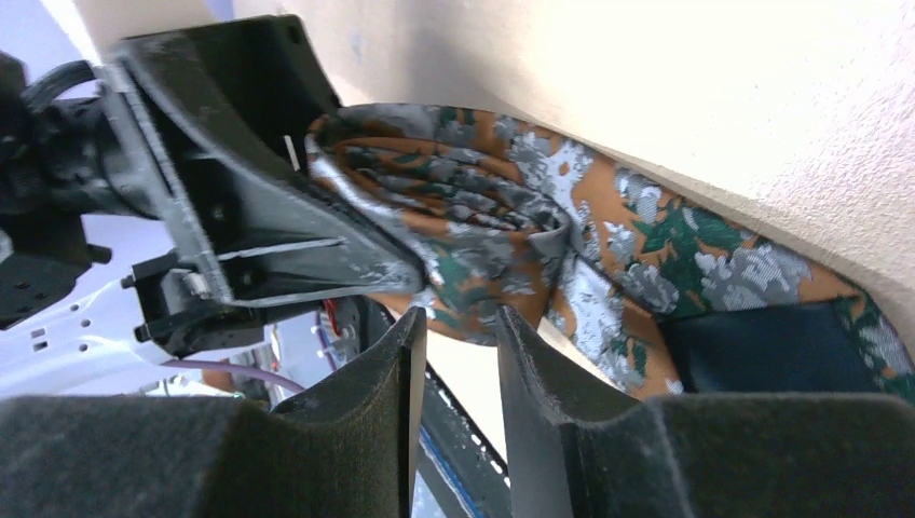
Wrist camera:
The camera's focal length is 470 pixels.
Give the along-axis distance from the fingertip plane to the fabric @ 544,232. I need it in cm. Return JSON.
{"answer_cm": 2.8}
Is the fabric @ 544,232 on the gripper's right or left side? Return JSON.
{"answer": "right"}
